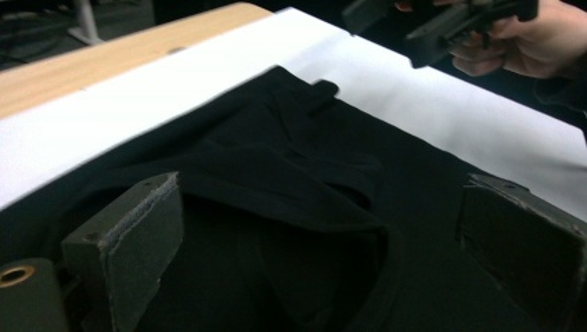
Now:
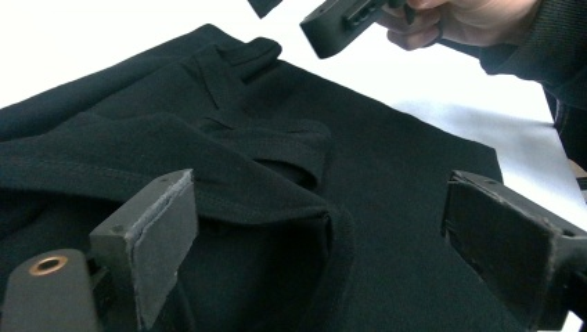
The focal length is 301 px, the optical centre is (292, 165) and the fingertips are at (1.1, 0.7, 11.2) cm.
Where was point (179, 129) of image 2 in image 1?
[272, 156]
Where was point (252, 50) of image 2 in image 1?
[315, 90]
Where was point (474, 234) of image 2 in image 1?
[492, 240]
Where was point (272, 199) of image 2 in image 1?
[337, 215]
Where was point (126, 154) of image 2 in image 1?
[237, 173]
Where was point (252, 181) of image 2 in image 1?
[323, 200]
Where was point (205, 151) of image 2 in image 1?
[289, 174]
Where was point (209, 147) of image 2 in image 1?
[292, 171]
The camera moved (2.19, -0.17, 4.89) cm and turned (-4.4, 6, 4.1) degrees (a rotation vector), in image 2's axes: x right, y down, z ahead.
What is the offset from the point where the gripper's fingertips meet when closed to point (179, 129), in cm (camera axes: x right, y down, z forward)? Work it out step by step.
Match in image 1: (272, 156)
Lens distortion: small
With the camera's turn undone = (272, 156) rotated by (4.4, -6, -4.1) degrees = (238, 135)
Disparity in x = 238 - 179 = 59 px
Pixels from centre = 238 - 292 = -54 px
Depth = (focal length * move right - pixels from centre * move ahead) / disparity = (301 * 2.19 - (-54) * 4.89) / 59 = (659.19 - (-264.06)) / 59 = 923.25 / 59 = 15.6 cm
Right of the camera = (x - centre x) * depth / focal length = (179 - 292) * 15.6 / 301 = -5.9 cm
Down from the camera = (y - centre y) * depth / focal length = (129 - 165) * 15.6 / 301 = -1.9 cm
From the fingertips = (right, down, depth) - fingertips = (-5.9, -1.9, 15.6) - (1.1, 0.7, 11.2) = (-7.0, -2.6, 4.4) cm
Is that point where the fingertips would close? no
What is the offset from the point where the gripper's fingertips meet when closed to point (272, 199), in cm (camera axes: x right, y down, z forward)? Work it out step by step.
Match in image 1: (337, 215)
Lens distortion: small
With the camera's turn undone = (337, 215) rotated by (4.4, -6, -4.1) degrees = (307, 189)
Disparity in x = 307 - 272 = 35 px
Pixels from centre = 307 - 292 = 15 px
Depth = (focal length * move right - pixels from centre * move ahead) / disparity = (301 * 2.19 - 15 * 4.89) / 35 = (659.19 - 73.35) / 35 = 585.84 / 35 = 16.7 cm
Right of the camera = (x - centre x) * depth / focal length = (272 - 292) * 16.7 / 301 = -1.1 cm
Down from the camera = (y - centre y) * depth / focal length = (199 - 165) * 16.7 / 301 = 1.9 cm
From the fingertips = (right, down, depth) - fingertips = (-1.1, 1.9, 16.7) - (1.1, 0.7, 11.2) = (-2.2, 1.2, 5.5) cm
Is that point where the fingertips would close? no
